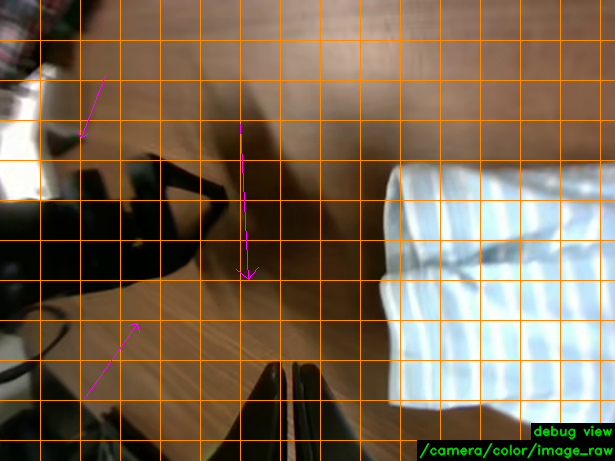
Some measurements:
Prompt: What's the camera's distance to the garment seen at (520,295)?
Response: 16.9 cm

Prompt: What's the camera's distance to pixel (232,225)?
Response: 31.6 cm

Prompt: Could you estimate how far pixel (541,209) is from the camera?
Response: 15.9 cm

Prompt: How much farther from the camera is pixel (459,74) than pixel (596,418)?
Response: 2.7 cm

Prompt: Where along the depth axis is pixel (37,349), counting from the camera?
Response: 68.4 cm

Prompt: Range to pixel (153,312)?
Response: 41.8 cm

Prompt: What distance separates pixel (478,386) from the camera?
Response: 18.5 cm

